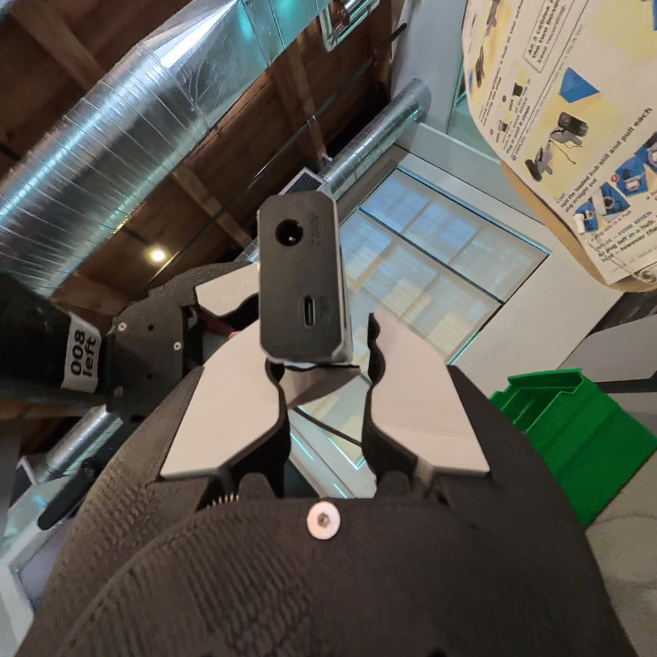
- range the green bin at <576, 426> to the spot at <181, 230>: 313 cm.
- shallower of the spot at <346, 472> and the green bin at <576, 426>: The green bin at <576, 426>.
- the spot at <397, 269> range from camera: 320 cm.
